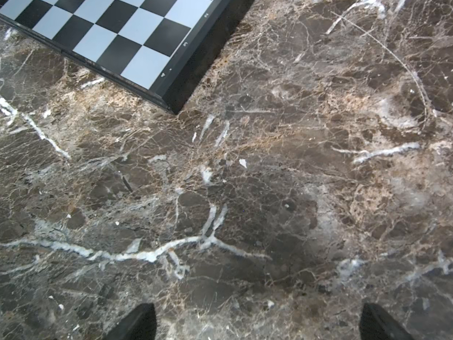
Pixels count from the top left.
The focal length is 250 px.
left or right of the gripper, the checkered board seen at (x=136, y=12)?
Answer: Measured against the claw, the checkered board seen at (x=136, y=12) lies left.
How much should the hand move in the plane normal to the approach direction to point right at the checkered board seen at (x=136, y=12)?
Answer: To line the gripper up with the checkered board seen at (x=136, y=12) in its own frame, it should move 11.2 centimetres left and 11.1 centimetres up.
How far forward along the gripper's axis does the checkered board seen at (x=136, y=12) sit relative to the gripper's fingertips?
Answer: The checkered board seen at (x=136, y=12) lies ahead of the gripper tips, along the gripper axis, by 20.2 centimetres.
